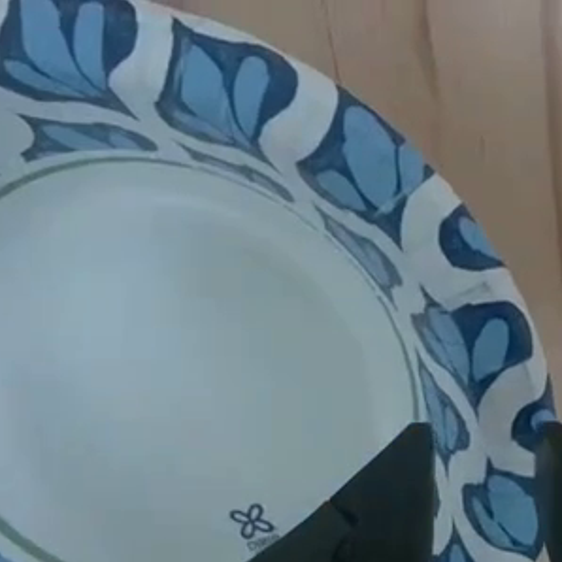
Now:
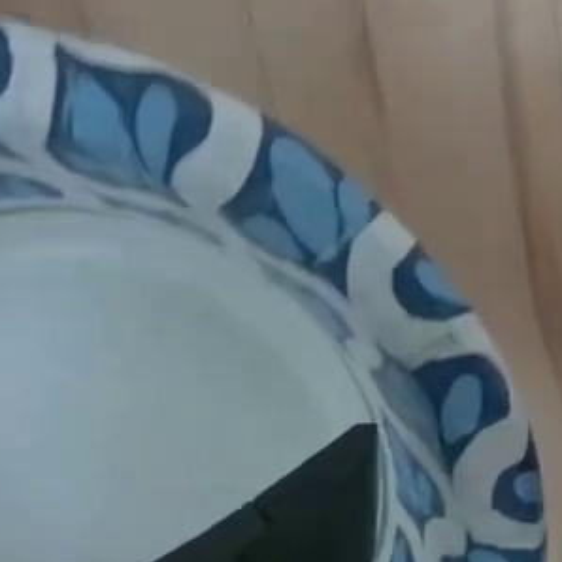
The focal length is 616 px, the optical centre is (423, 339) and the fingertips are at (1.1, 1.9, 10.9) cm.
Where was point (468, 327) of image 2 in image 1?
[500, 279]
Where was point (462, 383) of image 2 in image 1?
[493, 326]
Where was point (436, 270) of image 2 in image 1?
[476, 227]
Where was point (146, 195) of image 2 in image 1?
[232, 150]
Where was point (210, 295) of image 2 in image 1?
[272, 245]
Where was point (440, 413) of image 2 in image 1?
[471, 352]
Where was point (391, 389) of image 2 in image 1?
[429, 331]
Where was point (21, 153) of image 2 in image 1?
[134, 109]
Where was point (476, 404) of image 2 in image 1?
[503, 346]
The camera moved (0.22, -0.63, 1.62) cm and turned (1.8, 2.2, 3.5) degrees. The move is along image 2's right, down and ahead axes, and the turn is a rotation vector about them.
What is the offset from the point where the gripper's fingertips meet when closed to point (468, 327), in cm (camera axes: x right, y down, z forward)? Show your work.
Match in image 1: (500, 279)
Lens distortion: small
With the camera's turn undone = (500, 279) rotated by (-1.8, -2.2, -3.5) degrees = (473, 295)
Disparity in y = 295 - 327 = -32 px
Pixels from centre = 295 - 339 = -44 px
Depth = (focal length * move down - pixels from centre * move ahead) / disparity = (616 * (-0.63) - (-44) * 1.62) / (-32) = (-388.08 - (-71.28)) / (-32) = -316.8 / (-32) = 9.9 cm
Right of the camera = (x - centre x) * depth / focal length = (468 - 423) * 9.9 / 616 = 0.7 cm
Down from the camera = (y - centre y) * depth / focal length = (327 - 339) * 9.9 / 616 = -0.2 cm
Offset = (right, down, depth) - fingertips = (0.7, -0.2, 9.9) - (1.1, 1.9, 10.9) = (-0.4, -2.1, -1.0) cm
If I closed now, would that point be between the fingertips? no
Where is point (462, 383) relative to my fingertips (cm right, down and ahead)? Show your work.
Match in image 1: (493, 326)
Lens distortion: small
With the camera's turn undone = (493, 326) rotated by (-1.8, -2.2, -3.5) degrees = (469, 342)
Disparity in y = 342 - 383 = -41 px
Pixels from centre = 342 - 339 = 3 px
Depth = (focal length * move down - pixels from centre * move ahead) / disparity = (616 * (-0.63) - 3 * 1.62) / (-41) = (-388.08 - 4.86) / (-41) = -392.94 / (-41) = 9.6 cm
Right of the camera = (x - centre x) * depth / focal length = (462 - 423) * 9.6 / 616 = 0.6 cm
Down from the camera = (y - centre y) * depth / focal length = (383 - 339) * 9.6 / 616 = 0.7 cm
Offset = (right, down, depth) - fingertips = (0.6, 0.7, 9.6) - (1.1, 1.9, 10.9) = (-0.5, -1.2, -1.3) cm
If I closed now, would that point be between the fingertips? maybe
